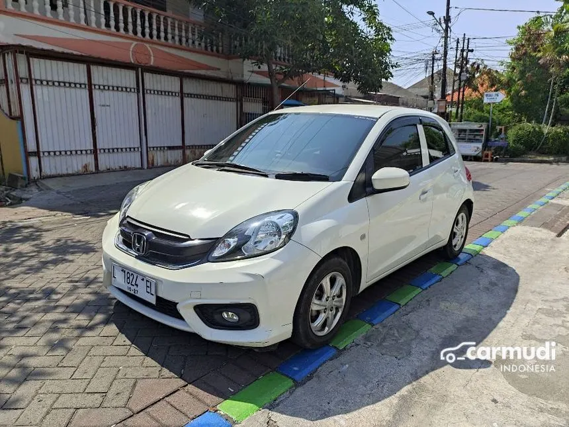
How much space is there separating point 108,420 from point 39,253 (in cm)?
328

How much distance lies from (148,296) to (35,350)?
0.94 metres

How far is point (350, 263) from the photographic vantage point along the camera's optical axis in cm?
322

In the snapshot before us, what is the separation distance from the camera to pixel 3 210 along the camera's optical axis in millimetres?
7219

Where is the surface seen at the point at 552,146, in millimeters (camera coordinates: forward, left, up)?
(20656, -13004, 3239)

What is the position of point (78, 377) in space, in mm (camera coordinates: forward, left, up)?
(2672, 1292, -1029)

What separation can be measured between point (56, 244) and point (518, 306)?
5.21 metres

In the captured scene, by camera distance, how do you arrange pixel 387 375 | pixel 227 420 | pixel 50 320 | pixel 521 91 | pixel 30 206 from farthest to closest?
pixel 521 91
pixel 30 206
pixel 50 320
pixel 387 375
pixel 227 420

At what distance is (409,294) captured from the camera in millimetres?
4094

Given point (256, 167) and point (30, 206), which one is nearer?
point (256, 167)

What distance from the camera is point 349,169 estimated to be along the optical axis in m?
3.20

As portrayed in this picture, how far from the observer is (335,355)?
9.94 ft

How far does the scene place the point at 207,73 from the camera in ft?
39.9

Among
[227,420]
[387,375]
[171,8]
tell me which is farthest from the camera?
[171,8]

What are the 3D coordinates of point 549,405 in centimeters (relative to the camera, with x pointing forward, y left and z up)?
(257, -160, -116)

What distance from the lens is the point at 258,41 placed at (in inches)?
414

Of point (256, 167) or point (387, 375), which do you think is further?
point (256, 167)

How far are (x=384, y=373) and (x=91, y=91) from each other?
361 inches

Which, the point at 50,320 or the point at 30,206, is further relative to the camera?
the point at 30,206

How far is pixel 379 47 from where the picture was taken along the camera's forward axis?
460 inches

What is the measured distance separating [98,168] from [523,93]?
77.9 ft

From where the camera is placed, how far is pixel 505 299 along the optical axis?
4.07m

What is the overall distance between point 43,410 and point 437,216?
358 centimetres
